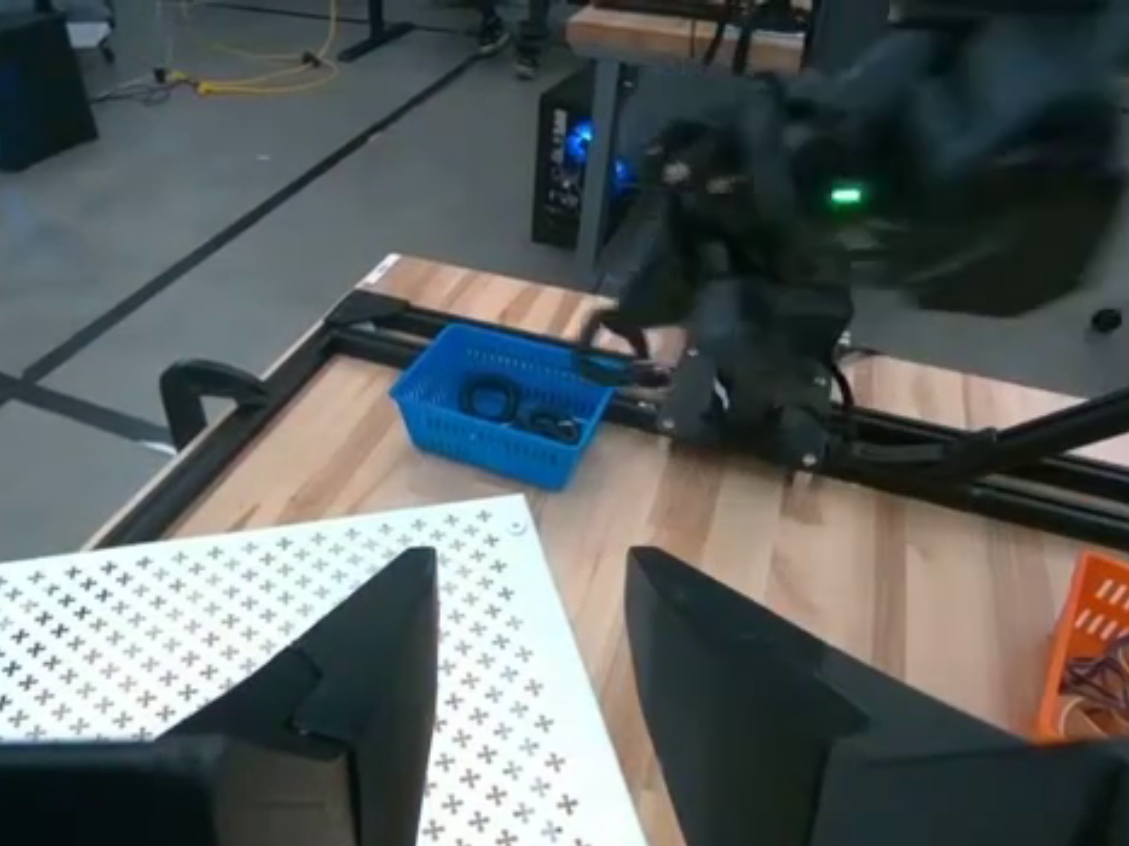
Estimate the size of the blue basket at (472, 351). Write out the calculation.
Physical span ≈ 15.8 cm
Opposite edges: (406, 372), (593, 430)
Span in the image = sqrt((593 - 406)^2 + (430 - 372)^2) = 196 px
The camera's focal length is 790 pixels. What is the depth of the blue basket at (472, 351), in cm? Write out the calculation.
Depth = focal length * physical span / span in the image = 790 * 15.8 / 196 = 63.7 cm
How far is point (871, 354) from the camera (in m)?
0.72
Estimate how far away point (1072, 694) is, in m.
0.42
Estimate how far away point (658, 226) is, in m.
0.35
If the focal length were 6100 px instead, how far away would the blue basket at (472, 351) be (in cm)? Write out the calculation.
Depth = focal length * physical span / span in the image = 6100 * 15.8 / 196 = 491.7 cm
